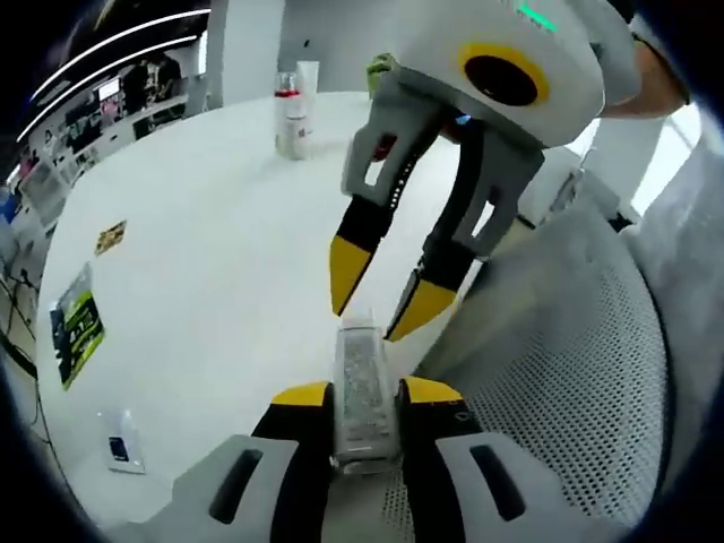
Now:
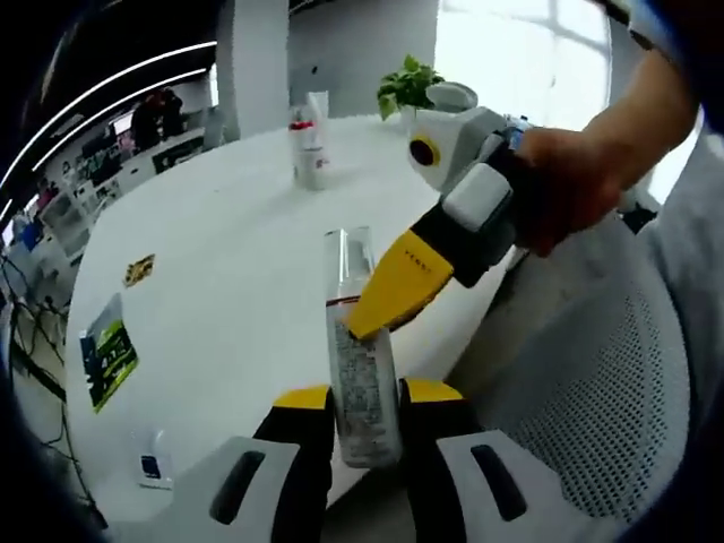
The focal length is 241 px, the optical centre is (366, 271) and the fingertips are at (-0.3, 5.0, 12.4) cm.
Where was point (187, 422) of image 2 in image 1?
[157, 402]
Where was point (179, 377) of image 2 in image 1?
[148, 352]
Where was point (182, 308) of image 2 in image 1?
[153, 278]
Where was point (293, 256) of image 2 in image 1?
[270, 225]
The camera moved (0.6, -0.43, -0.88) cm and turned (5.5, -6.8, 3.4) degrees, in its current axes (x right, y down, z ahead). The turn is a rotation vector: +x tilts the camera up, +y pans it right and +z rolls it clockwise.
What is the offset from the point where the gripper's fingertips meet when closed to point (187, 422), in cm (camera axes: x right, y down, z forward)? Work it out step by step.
In image 1: (157, 402)
Lens distortion: too large to triangulate
Depth by eye ≈ 13.2 cm
Right of the camera ≈ -15.5 cm
Down from the camera ≈ 13.0 cm
From the fingertips = (right, down, depth) − fingertips = (-15.5, 13.0, 13.2) − (-0.3, 5.0, 12.4) = (-15.2, 8.0, 0.8) cm
Between the fingers? no
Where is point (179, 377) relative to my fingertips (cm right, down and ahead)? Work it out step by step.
In image 1: (148, 352)
Lens distortion: too large to triangulate
Depth by eye ≈ 16.1 cm
Right of the camera ≈ -17.9 cm
Down from the camera ≈ 10.1 cm
From the fingertips = (right, down, depth) − fingertips = (-17.9, 10.1, 16.1) − (-0.3, 5.0, 12.4) = (-17.6, 5.1, 3.7) cm
Between the fingers? no
